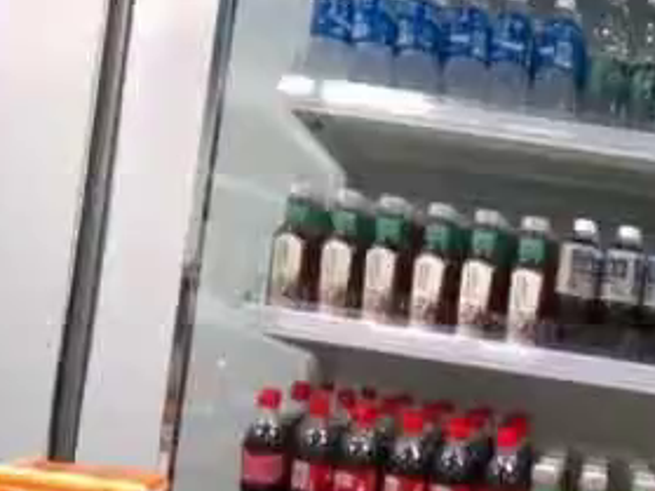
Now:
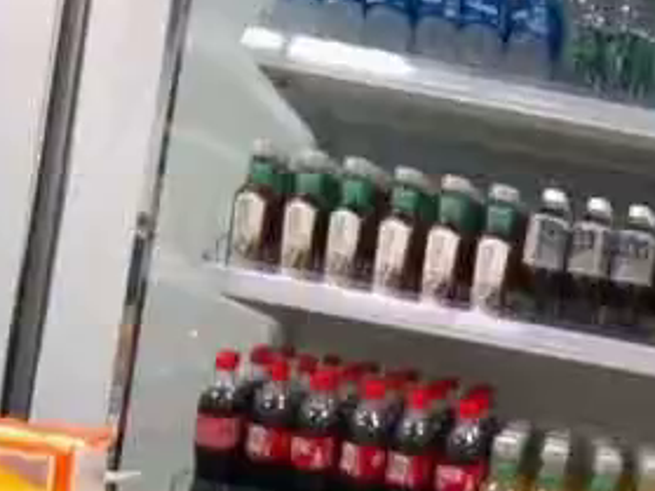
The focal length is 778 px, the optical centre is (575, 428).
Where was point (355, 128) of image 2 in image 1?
[388, 166]
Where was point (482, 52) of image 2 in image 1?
[510, 88]
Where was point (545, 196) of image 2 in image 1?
[576, 226]
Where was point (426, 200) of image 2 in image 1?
[459, 234]
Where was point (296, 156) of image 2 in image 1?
[331, 196]
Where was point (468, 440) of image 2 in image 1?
[507, 469]
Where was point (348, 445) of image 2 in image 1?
[390, 477]
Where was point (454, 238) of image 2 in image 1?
[488, 270]
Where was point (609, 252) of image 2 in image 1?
[641, 279]
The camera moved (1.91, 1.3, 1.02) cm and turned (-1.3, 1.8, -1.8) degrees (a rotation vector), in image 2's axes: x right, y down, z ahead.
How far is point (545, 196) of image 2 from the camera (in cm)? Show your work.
Same point in image 1: (576, 226)
Lens distortion: small
Corrected for the turn = (576, 226) rotated by (1.3, -1.8, 1.8) degrees = (558, 207)
Parallax in x = 558 - 545 = 13 px
Pixels from centre = 558 - 575 = -17 px
Depth = (focal length * move right - pixels from centre * move ahead) / parallax = (778 * 1.91 - (-17) * 1.02) / 13 = (1485.98 - (-17.34)) / 13 = 1503.32 / 13 = 115.6 cm
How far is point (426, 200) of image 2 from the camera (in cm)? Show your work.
Same point in image 1: (459, 234)
Lens distortion: small
Corrected for the turn = (459, 234) rotated by (1.3, -1.8, 1.8) degrees = (440, 210)
Parallax in x = 440 - 426 = 14 px
Pixels from centre = 440 - 575 = -135 px
Depth = (focal length * move right - pixels from centre * move ahead) / parallax = (778 * 1.91 - (-135) * 1.02) / 14 = (1485.98 - (-137.7)) / 14 = 1623.68 / 14 = 116.0 cm
